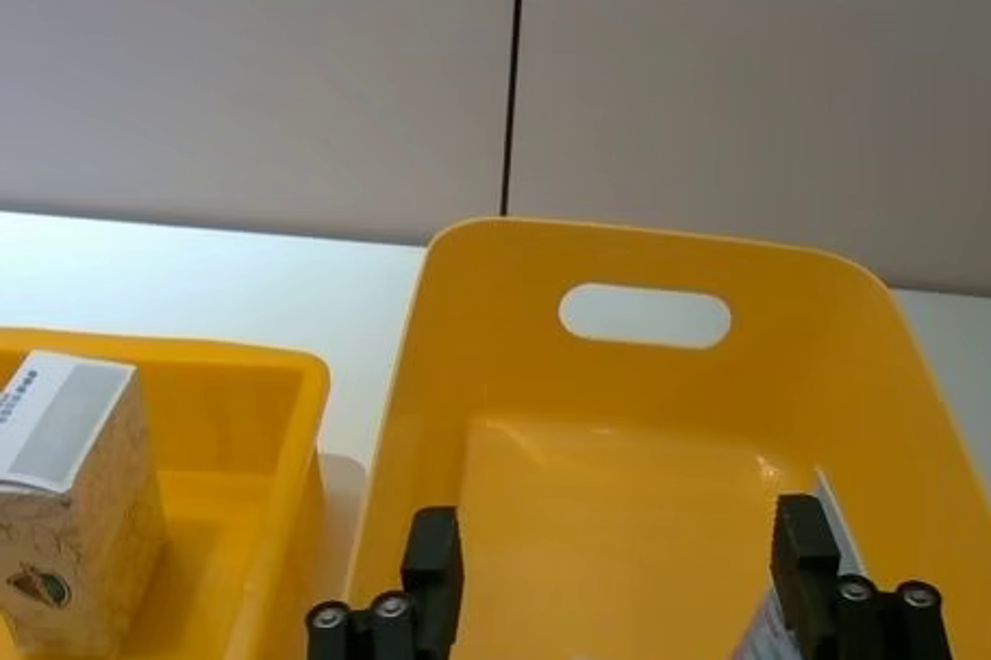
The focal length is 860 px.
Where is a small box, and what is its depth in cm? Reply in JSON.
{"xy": [53, 489], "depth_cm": 24.4}
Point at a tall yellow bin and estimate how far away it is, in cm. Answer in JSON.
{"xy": [613, 470], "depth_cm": 41.7}
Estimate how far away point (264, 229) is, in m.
0.516
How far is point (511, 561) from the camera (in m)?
0.372
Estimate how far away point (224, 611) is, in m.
0.331
